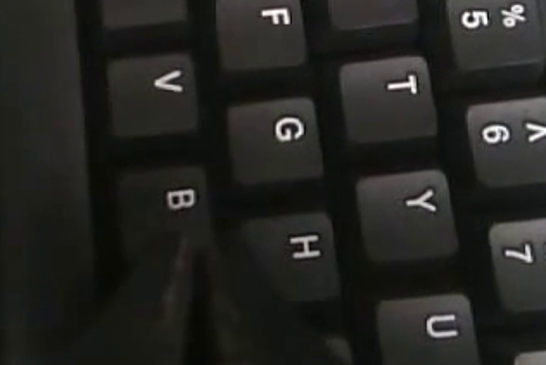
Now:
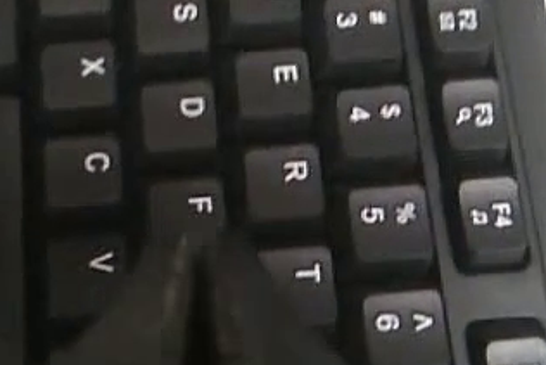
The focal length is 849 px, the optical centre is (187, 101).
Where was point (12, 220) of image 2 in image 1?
[67, 43]
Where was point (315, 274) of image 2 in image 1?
[409, 87]
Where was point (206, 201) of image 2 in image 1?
[282, 14]
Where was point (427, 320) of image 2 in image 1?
[541, 132]
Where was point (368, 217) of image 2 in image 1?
[468, 23]
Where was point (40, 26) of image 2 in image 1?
out of view
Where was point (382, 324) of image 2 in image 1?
[489, 138]
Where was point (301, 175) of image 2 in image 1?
out of view
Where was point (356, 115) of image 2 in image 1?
out of view
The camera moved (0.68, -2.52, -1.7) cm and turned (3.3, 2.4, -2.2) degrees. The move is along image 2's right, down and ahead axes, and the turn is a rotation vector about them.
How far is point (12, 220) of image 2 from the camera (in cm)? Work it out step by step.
Match in image 1: (67, 43)
Lens distortion: small
Corrected for the turn = (67, 43) rotated by (-3.3, -2.4, 2.2) degrees = (32, 86)
Disparity in y = 86 - 220 = -134 px
Pixels from centre = 86 - 101 = -15 px
Depth = (focal length * move down - pixels from centre * move ahead) / disparity = (849 * (-2.52) - (-15) * (-1.7)) / (-134) = (-2139.48 - 25.5) / (-134) = -2164.98 / (-134) = 16.2 cm
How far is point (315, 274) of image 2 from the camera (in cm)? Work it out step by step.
Match in image 1: (409, 87)
Lens distortion: small
Corrected for the turn = (409, 87) rotated by (-3.3, -2.4, 2.2) degrees = (371, 144)
Disparity in y = 144 - 274 = -130 px
Pixels from centre = 144 - 101 = 43 px
Depth = (focal length * move down - pixels from centre * move ahead) / disparity = (849 * (-2.52) - 43 * (-1.7)) / (-130) = (-2139.48 - (-73.1)) / (-130) = -2066.38 / (-130) = 15.9 cm
